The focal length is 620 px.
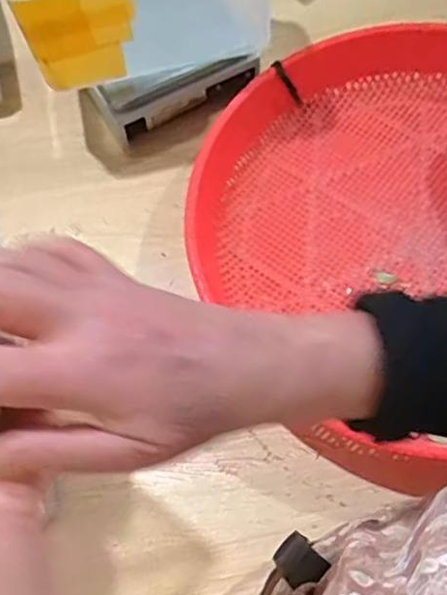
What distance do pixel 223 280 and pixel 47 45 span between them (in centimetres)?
29.4

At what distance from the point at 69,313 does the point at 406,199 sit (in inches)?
21.91

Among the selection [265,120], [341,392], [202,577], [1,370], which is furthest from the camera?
[265,120]

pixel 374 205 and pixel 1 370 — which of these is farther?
pixel 374 205

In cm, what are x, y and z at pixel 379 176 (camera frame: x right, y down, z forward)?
(18.2, -13.5, 72.9)

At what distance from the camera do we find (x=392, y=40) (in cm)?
75.5

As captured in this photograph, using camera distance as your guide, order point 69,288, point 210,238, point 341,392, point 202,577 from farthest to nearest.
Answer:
1. point 210,238
2. point 202,577
3. point 341,392
4. point 69,288

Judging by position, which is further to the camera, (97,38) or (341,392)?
(97,38)

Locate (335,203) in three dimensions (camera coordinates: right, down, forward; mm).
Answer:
(129, -102, 715)

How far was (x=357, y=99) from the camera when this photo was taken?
780 millimetres

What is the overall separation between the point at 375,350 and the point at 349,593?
0.357 ft

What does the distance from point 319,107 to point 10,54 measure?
0.419m

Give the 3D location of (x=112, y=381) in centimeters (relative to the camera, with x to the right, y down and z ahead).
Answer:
(-4.1, 3.2, 23.0)

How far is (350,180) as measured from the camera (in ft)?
2.385

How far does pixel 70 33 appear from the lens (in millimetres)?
668

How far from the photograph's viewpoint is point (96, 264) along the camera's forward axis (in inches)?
10.77

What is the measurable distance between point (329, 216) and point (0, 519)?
551 millimetres

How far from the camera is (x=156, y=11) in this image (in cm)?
77.2

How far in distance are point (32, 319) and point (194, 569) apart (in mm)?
393

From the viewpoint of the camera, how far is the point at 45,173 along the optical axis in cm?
78.1

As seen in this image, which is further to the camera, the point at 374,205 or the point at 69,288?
the point at 374,205

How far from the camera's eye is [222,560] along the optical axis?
1.780 feet

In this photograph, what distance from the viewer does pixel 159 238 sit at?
70.6 cm
